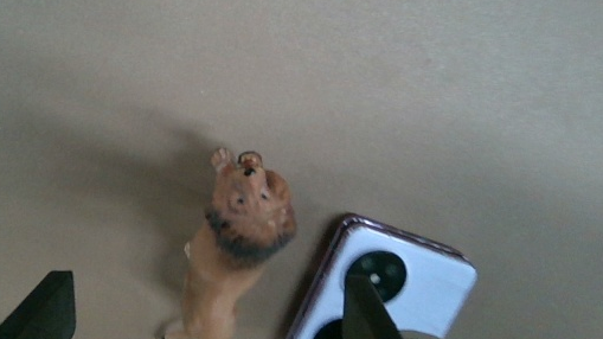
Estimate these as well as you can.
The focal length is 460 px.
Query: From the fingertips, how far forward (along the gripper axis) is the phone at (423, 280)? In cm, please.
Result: 5.0 cm along the approach axis.
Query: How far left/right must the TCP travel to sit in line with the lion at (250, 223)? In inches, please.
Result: Approximately 0.5 in right.
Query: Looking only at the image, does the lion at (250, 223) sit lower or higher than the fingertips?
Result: The lion at (250, 223) is higher in the image.
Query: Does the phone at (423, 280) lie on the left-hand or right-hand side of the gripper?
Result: I'd say right.
